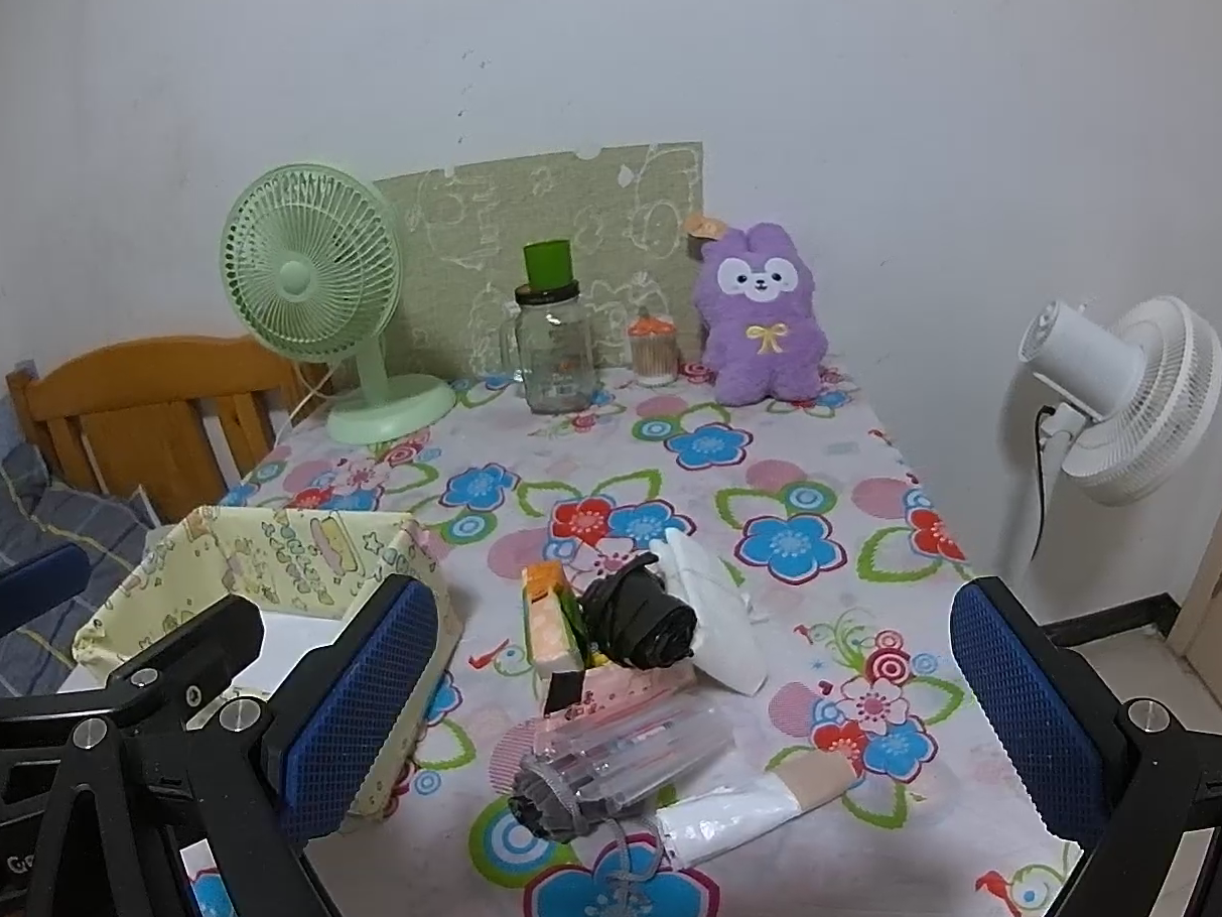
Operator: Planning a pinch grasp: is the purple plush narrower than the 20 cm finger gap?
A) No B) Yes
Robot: B
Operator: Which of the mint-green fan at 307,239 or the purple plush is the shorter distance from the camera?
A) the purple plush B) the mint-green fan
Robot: B
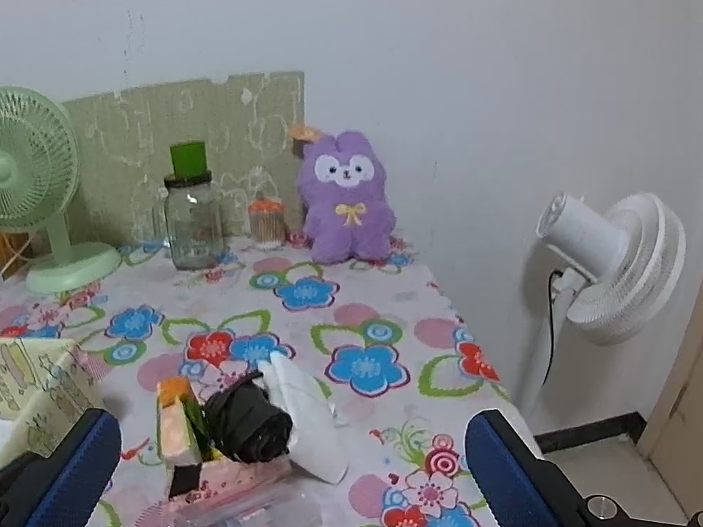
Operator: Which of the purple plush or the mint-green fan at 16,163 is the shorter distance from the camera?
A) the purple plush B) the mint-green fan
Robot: B
